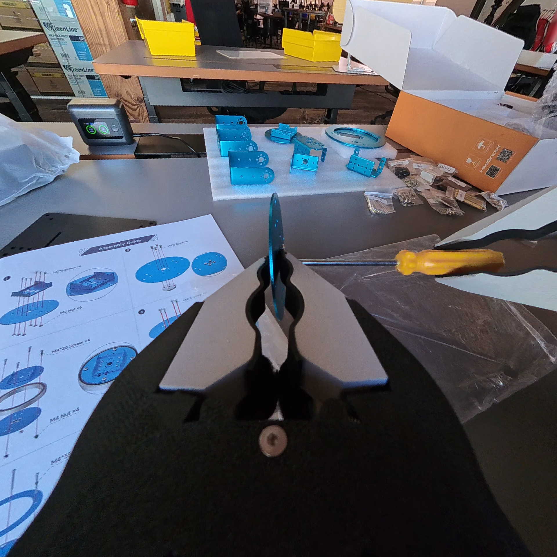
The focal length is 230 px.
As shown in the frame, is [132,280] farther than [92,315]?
Yes

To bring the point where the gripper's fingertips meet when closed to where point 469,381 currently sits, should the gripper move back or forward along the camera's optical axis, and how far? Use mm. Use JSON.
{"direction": "forward", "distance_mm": 29}

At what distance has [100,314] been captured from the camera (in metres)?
0.196

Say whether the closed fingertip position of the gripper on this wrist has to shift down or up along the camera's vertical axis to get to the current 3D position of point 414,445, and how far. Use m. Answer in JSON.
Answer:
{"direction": "down", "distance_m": 0.052}

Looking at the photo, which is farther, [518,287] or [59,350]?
[59,350]

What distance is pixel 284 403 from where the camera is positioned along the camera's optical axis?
0.162 meters

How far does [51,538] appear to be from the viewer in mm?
40

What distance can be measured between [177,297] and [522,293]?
244 millimetres

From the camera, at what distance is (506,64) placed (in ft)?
1.844

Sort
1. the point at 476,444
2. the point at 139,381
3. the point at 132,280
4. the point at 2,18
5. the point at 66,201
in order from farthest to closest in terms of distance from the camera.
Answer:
the point at 2,18, the point at 66,201, the point at 132,280, the point at 476,444, the point at 139,381

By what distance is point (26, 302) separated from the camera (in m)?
0.197

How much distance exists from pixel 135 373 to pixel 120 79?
2634mm

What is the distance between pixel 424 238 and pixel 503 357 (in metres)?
0.155

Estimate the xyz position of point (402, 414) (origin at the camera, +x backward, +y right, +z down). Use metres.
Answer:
(-0.058, 0.031, 0.034)

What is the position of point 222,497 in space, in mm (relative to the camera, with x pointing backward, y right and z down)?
(-42, -10, 39)

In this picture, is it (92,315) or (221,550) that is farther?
(92,315)

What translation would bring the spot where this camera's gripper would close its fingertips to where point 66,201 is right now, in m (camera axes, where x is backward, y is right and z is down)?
(-0.145, -0.270, -0.084)

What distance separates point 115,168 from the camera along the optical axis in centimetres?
36.2

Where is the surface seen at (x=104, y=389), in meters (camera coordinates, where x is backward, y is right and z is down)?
(-0.160, -0.119, 0.076)

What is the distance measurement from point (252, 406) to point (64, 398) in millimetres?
124

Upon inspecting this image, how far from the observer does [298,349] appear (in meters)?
0.075

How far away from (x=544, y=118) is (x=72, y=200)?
0.781m

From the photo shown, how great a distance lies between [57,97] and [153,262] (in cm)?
429.3

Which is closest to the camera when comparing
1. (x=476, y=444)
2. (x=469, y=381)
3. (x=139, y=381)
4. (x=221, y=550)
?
(x=221, y=550)

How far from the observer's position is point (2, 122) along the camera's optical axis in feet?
0.936

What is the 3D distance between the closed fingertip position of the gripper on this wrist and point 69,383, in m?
0.167

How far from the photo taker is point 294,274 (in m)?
0.113
